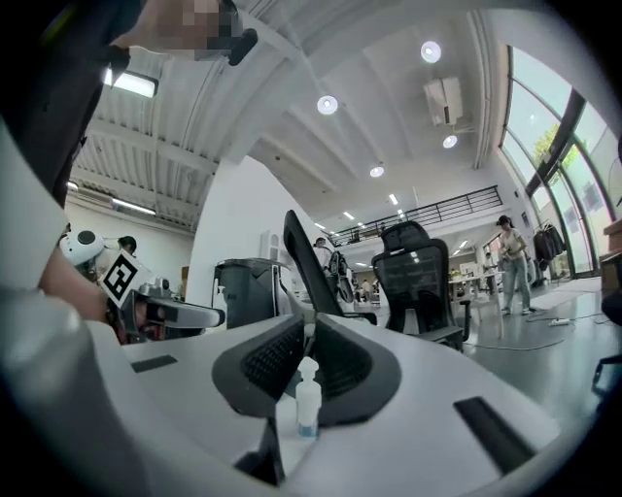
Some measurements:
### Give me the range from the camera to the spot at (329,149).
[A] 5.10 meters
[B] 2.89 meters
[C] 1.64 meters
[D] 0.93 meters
[A]

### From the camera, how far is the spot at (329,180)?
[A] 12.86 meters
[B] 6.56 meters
[B]

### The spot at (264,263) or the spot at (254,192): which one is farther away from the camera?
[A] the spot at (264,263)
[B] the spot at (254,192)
[B]

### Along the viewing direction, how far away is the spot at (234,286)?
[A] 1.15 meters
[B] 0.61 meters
[A]

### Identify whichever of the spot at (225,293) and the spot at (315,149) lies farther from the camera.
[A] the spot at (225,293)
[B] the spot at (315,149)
[B]

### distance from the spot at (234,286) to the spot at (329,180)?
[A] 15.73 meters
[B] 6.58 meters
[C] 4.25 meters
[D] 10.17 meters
[B]

